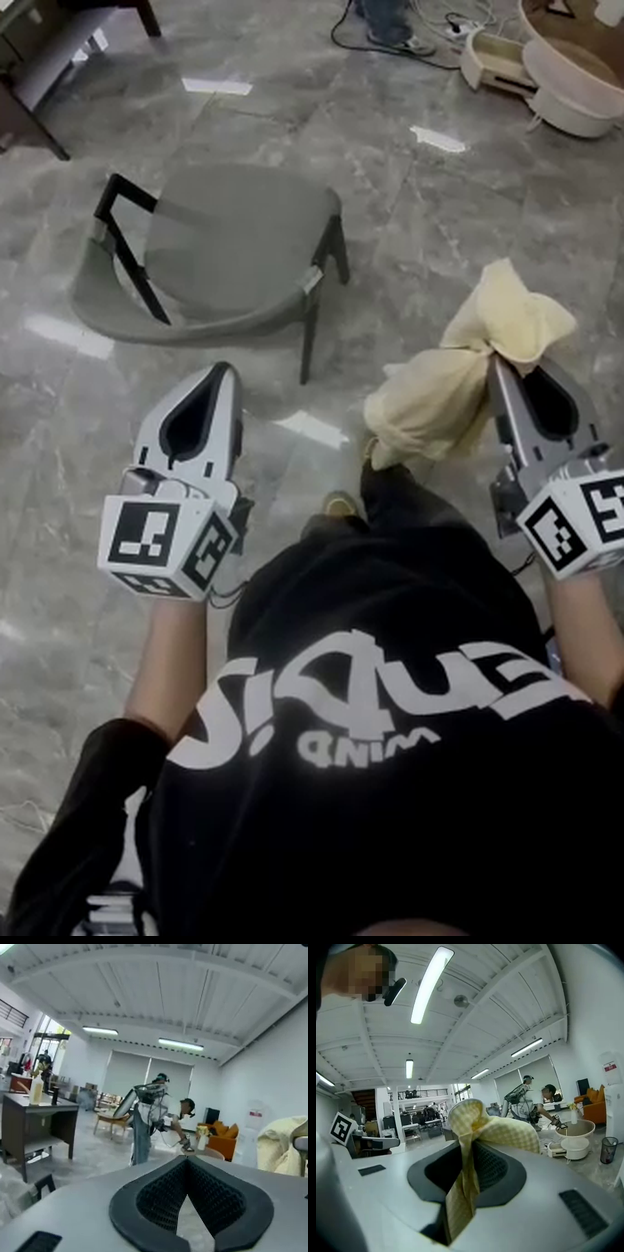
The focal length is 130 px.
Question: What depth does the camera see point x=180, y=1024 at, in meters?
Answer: 2.98 meters

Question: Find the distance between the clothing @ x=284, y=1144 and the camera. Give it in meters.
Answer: 0.17 meters

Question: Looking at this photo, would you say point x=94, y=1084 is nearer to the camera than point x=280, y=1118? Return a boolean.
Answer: False

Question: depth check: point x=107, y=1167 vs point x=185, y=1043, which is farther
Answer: Point x=185, y=1043

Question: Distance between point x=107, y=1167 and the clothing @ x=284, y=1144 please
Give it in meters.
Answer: 2.00 meters

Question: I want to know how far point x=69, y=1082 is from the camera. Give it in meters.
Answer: 5.05 meters

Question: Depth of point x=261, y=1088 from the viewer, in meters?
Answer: 1.93 meters

